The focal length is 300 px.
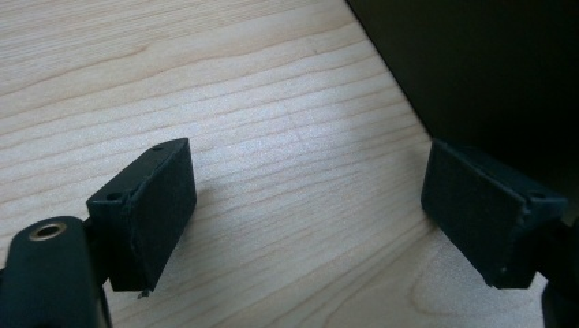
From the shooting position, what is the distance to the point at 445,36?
8.9cm

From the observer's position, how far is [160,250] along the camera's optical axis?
72mm

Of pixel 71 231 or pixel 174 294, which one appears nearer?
pixel 71 231

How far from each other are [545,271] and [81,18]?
0.619ft

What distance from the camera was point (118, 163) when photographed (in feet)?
0.349

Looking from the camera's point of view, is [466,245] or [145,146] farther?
[145,146]

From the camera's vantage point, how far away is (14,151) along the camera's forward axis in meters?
0.108

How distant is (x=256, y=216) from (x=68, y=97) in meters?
0.091

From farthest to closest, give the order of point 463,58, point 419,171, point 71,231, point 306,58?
1. point 306,58
2. point 419,171
3. point 463,58
4. point 71,231

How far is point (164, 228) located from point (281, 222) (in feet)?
0.124

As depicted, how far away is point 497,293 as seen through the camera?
0.295 ft

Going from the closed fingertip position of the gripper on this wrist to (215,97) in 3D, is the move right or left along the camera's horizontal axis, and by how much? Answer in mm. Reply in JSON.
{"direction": "left", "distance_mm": 35}

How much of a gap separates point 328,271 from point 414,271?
2.7cm

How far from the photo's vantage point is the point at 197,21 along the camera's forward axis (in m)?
0.136

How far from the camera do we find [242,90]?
0.120 metres

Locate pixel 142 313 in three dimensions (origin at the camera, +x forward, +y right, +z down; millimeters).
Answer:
(87, -43, 44)

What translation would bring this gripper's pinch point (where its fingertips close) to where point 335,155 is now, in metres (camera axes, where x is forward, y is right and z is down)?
(0.001, 0.012, 0.001)

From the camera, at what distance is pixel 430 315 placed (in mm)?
87

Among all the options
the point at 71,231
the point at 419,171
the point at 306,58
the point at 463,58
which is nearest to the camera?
the point at 71,231

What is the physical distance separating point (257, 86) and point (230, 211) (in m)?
0.052

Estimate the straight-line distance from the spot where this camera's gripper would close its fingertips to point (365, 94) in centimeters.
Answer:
3.7

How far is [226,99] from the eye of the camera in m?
0.118

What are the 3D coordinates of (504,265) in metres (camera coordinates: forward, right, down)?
(0.062, 0.045, 0.021)

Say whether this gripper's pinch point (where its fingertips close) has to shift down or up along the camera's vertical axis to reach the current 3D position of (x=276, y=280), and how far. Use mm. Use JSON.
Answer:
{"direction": "down", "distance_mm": 40}

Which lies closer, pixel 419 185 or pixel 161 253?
pixel 161 253

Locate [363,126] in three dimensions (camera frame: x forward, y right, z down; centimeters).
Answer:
(11.4, 2.8, -1.5)
